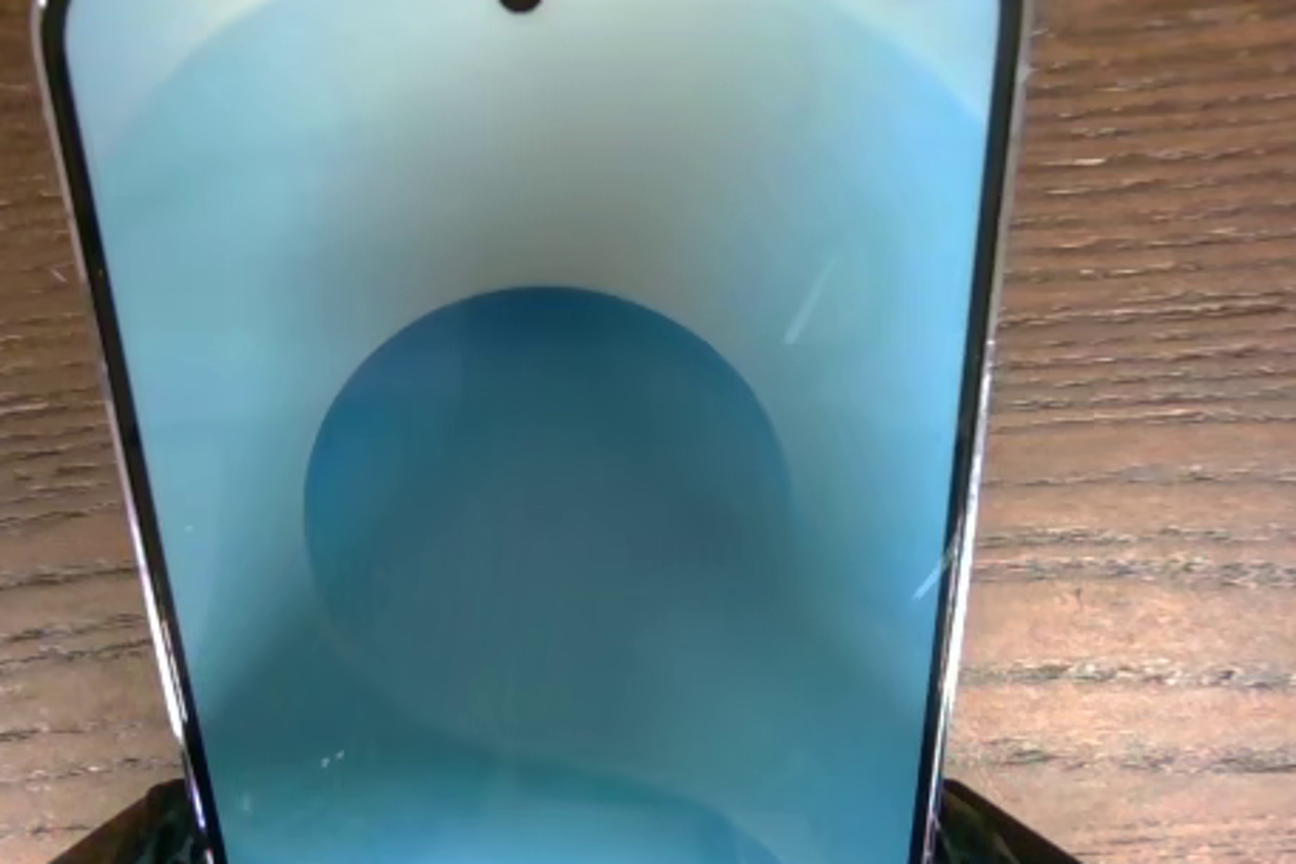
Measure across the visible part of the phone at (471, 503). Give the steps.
Real size ≈ 7.7 cm
Edges: (132, 503), (973, 503)
Size in pixels = 973 − 132 = 841 px
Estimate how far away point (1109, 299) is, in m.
0.080
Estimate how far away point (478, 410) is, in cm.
7.7
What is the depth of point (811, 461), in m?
0.079
